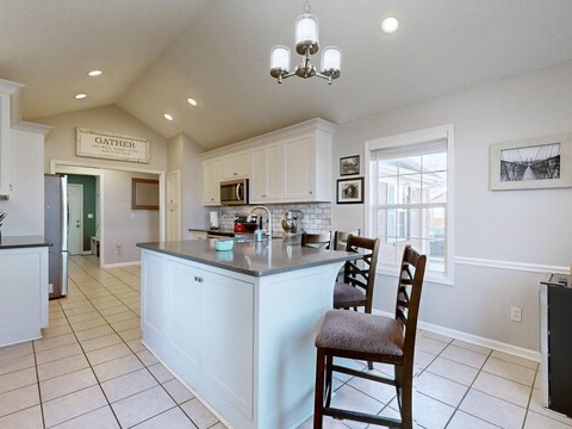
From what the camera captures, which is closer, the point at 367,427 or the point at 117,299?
the point at 367,427

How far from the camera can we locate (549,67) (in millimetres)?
2403

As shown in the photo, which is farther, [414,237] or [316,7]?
[414,237]

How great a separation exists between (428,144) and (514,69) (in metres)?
0.91

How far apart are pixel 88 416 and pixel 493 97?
3806 millimetres

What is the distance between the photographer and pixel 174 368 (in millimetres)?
2260

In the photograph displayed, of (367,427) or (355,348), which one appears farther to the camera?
(367,427)

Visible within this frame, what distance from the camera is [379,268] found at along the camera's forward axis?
139 inches

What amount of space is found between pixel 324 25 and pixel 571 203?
2.49 metres

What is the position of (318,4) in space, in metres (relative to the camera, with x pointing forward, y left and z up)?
(2.60, -0.28, 1.79)

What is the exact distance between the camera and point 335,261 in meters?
1.88

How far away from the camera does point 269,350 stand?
5.16 ft

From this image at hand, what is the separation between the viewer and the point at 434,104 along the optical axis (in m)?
3.07

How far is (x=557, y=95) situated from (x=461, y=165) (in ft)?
2.72

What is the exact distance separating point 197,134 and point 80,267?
3.73 meters

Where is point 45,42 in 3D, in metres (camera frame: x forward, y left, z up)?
(2.71, 2.09, 1.50)

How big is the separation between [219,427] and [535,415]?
184 centimetres

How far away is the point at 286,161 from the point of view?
4340mm

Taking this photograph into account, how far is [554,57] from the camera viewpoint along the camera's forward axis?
234 cm

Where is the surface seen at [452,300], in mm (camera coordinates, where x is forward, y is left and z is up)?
(2956, -1620, -841)

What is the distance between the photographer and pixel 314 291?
1814mm

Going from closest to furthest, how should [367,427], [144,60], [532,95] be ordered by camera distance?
[367,427], [532,95], [144,60]

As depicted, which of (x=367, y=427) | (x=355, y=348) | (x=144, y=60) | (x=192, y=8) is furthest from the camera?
(x=144, y=60)
